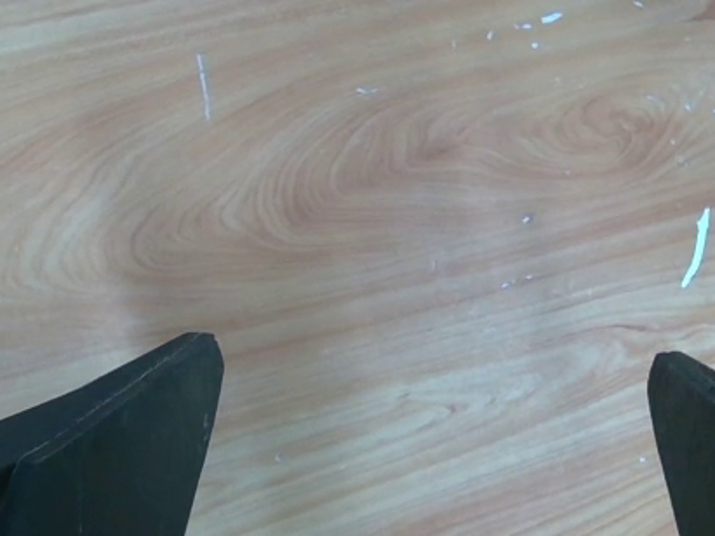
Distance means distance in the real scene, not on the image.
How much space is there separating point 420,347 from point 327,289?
3.9 cm

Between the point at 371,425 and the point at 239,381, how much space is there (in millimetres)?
48

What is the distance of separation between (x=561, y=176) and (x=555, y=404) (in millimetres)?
86

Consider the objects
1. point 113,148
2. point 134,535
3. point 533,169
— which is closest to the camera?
point 134,535

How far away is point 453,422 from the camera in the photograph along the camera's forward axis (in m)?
0.268

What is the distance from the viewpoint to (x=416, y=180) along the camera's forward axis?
0.271 metres

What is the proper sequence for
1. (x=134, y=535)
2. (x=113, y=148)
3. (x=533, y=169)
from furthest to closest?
(x=533, y=169)
(x=113, y=148)
(x=134, y=535)

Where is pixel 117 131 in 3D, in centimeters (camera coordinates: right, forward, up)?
(-7.9, 25.7, 4.5)

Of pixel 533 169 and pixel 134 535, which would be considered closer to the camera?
pixel 134 535

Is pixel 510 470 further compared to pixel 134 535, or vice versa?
pixel 510 470

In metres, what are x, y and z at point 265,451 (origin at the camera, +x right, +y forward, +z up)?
(-0.031, 0.258, -0.062)

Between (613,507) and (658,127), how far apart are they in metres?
0.148

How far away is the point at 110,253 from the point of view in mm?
255

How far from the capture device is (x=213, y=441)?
0.256m

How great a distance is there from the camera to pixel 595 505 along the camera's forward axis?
0.901ft

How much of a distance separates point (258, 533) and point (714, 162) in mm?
223

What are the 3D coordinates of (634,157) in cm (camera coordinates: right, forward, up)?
(10.8, 28.4, 4.3)

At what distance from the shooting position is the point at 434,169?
27.2 cm

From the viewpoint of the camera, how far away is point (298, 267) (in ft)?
0.863

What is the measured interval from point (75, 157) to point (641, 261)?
20.6 centimetres

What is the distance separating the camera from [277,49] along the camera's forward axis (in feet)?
0.872

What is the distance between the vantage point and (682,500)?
4.80 inches

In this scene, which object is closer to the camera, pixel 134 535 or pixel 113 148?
pixel 134 535
